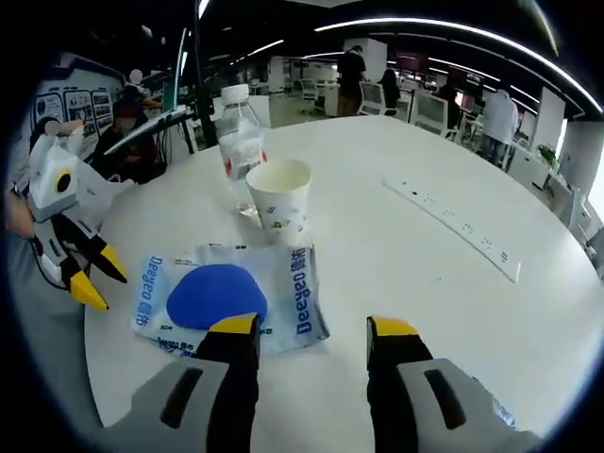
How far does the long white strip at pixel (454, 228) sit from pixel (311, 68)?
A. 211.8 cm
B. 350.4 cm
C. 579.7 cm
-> C
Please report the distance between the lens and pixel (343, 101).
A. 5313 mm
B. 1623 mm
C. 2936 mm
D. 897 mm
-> C
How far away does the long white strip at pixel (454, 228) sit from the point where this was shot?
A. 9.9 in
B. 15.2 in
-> A
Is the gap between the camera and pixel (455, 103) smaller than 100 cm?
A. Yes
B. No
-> B
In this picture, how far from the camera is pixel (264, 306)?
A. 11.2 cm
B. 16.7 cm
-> B
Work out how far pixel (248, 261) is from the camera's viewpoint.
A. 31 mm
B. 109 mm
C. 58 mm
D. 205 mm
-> D
